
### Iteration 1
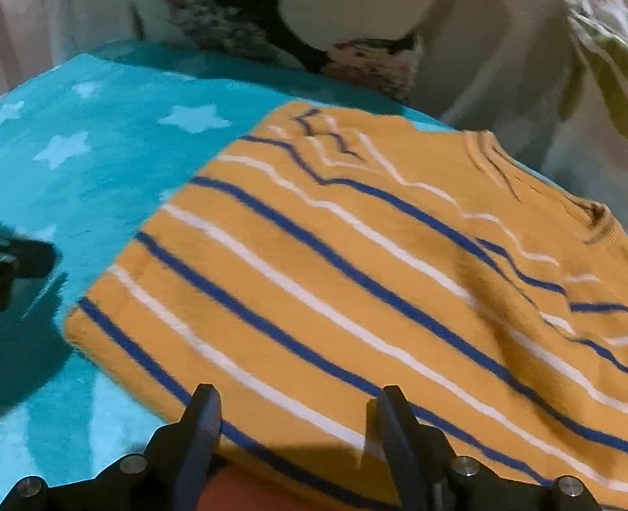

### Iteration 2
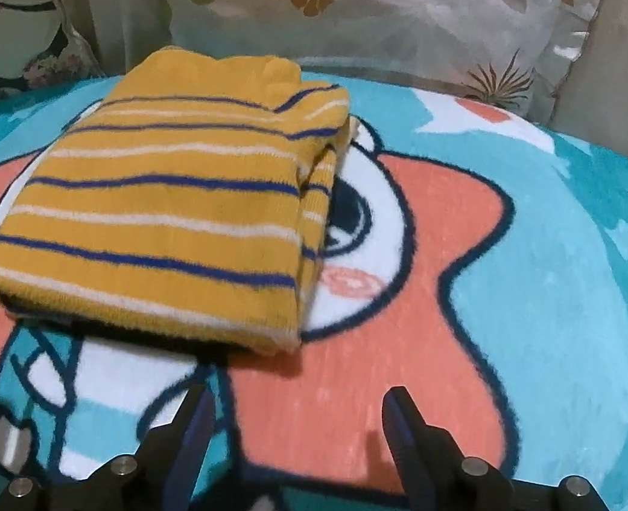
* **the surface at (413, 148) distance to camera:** 29.8 centimeters.
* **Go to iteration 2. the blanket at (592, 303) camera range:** 21.4 centimeters.
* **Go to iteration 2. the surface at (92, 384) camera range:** 16.8 centimeters.
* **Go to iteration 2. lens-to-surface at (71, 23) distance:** 35.4 centimeters.
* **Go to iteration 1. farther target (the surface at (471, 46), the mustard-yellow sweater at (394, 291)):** The surface at (471, 46).
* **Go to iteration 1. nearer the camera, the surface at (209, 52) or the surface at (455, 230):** The surface at (455, 230).
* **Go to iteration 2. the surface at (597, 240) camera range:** 25.1 centimeters.
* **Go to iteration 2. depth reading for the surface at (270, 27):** 33.5 centimeters.
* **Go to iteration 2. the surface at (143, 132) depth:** 19.6 centimeters.
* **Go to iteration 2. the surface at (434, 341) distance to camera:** 19.5 centimeters.
